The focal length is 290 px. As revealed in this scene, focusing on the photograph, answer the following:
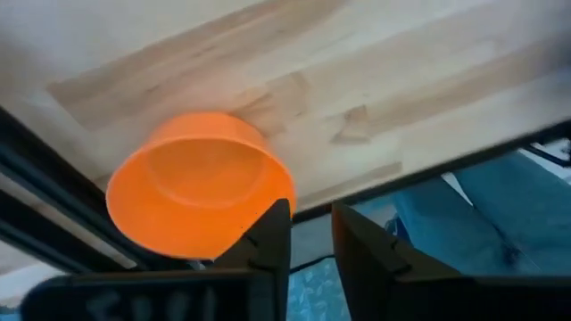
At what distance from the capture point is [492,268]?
565mm

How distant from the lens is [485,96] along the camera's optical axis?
9.06 inches

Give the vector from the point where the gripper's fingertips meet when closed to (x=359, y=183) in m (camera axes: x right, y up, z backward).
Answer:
(0.058, 0.000, -0.166)

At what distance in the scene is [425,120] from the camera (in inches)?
9.26

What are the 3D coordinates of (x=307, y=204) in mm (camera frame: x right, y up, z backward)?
(19, -40, -282)

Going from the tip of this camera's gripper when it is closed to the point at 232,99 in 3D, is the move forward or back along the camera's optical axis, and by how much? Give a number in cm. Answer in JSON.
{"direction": "forward", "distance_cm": 8.1}

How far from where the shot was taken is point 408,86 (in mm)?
210

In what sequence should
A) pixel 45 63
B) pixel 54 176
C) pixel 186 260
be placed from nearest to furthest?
pixel 45 63
pixel 54 176
pixel 186 260

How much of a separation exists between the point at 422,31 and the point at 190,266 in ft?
0.913

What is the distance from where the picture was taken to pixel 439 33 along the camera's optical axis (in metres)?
0.186

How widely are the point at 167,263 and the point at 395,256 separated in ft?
0.882

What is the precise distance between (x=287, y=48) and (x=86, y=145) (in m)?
0.149

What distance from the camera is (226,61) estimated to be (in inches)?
6.81

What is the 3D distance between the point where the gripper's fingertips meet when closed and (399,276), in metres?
0.054

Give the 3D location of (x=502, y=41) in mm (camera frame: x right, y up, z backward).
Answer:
(149, 85, -198)

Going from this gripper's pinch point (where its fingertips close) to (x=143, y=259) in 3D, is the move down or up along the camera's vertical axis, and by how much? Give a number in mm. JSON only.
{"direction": "down", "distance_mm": 72}

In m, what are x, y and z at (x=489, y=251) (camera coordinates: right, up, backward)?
(0.415, -0.181, -0.589)

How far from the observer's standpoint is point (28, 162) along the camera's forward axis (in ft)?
0.576

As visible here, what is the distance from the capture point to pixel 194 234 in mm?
224

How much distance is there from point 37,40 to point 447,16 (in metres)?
0.233

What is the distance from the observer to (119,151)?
203 mm

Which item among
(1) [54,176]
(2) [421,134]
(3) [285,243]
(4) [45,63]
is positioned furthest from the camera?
(2) [421,134]

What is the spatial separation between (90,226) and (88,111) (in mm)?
99

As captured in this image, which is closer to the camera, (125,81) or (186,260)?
(125,81)

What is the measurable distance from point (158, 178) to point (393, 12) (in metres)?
0.192

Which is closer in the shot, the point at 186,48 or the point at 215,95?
the point at 186,48
